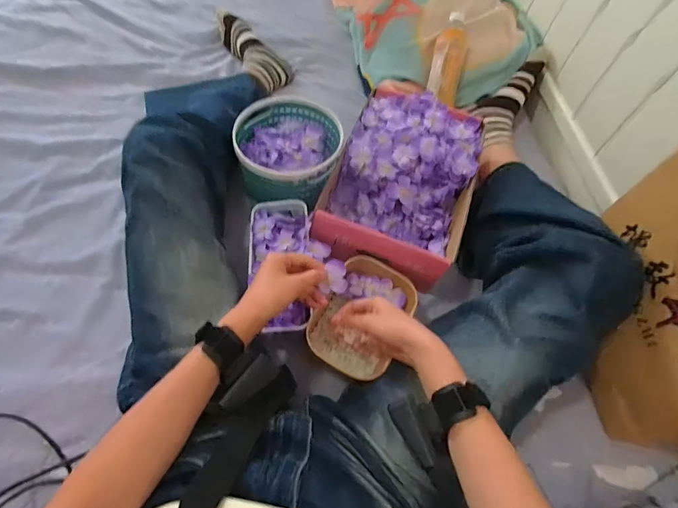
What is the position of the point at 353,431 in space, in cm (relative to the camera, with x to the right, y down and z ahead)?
(1.3, 19.2, 43.0)

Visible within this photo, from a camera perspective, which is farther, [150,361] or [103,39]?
[103,39]

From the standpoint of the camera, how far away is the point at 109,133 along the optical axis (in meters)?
0.751

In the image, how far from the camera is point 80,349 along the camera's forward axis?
0.527m

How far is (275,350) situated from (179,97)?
465 mm

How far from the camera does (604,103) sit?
702 millimetres

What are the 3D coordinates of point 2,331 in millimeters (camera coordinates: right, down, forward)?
(-480, 111, 515)

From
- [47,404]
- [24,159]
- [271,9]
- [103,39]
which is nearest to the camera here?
[47,404]

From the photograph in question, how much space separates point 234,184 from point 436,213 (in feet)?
1.144

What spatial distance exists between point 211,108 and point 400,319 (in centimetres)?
48.9

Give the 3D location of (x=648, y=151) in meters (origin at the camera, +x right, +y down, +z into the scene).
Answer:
(0.457, -0.154, 0.640)

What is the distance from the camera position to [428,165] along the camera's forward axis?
64.9 centimetres

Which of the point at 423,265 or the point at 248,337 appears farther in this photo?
the point at 423,265

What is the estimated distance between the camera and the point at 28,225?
0.602m

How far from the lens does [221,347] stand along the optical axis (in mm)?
401

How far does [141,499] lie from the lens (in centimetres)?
32.3

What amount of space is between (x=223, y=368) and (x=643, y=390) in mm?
500

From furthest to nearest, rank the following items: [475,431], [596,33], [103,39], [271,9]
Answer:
[271,9], [103,39], [596,33], [475,431]

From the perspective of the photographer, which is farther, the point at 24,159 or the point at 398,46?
the point at 398,46

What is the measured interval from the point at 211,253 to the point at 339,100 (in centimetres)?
51.5

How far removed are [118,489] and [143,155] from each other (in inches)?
15.49

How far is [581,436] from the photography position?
55.4cm

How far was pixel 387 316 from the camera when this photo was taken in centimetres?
48.2
